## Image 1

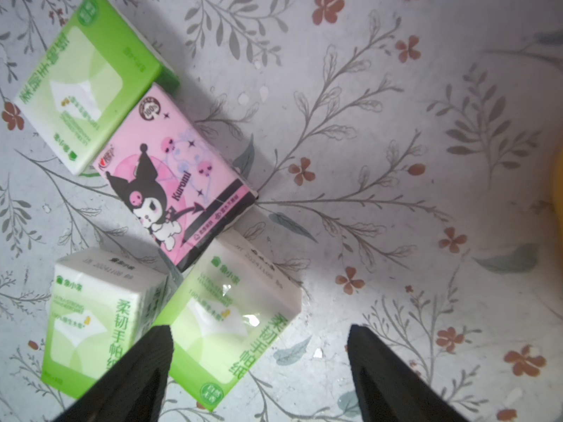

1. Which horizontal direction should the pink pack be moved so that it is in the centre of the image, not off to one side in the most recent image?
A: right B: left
A
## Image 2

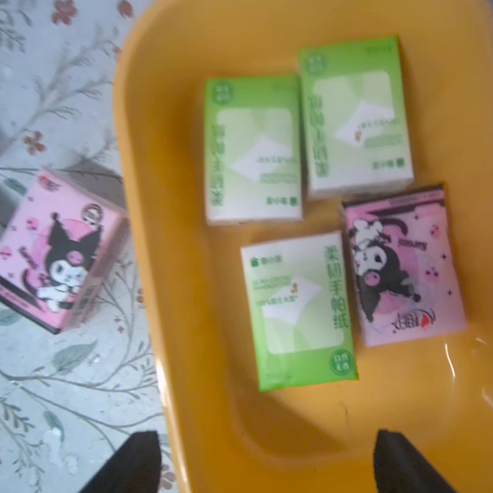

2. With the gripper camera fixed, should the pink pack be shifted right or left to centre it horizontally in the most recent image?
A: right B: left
B
